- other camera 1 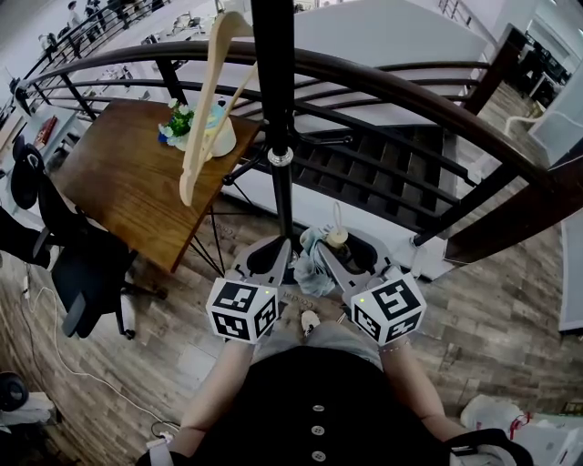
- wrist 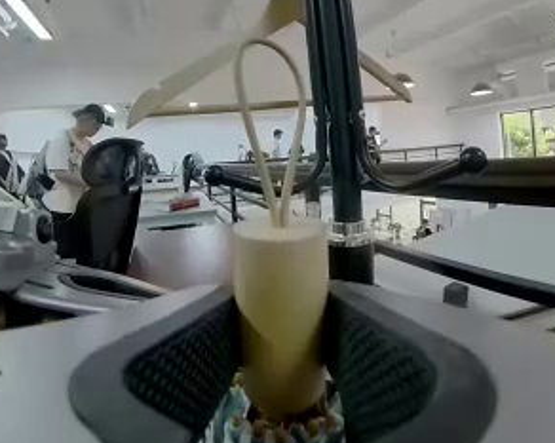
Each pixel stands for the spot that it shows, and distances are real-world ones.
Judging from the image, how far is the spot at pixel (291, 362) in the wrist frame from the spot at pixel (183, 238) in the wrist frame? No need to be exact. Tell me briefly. Estimated: 1.28 m.
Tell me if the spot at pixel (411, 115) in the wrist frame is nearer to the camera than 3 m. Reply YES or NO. NO
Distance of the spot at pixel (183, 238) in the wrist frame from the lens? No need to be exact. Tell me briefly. 1.30 m.
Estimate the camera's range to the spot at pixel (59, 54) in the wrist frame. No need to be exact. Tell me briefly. The depth is 3.37 m.
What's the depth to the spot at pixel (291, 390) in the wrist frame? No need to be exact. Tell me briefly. 0.10 m or so.
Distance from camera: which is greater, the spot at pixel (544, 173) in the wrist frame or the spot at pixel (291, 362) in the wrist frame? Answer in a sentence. I'd go with the spot at pixel (544, 173) in the wrist frame.
